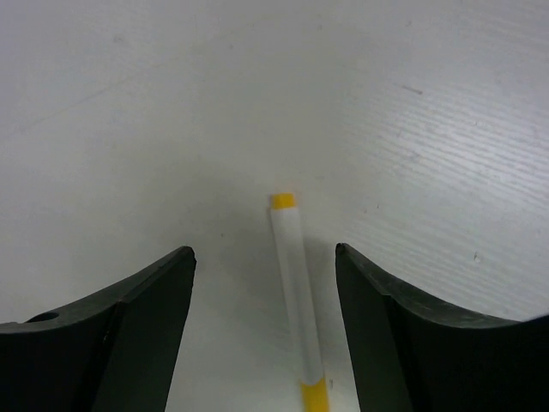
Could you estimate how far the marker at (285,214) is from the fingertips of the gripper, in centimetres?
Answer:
approximately 2.4 centimetres
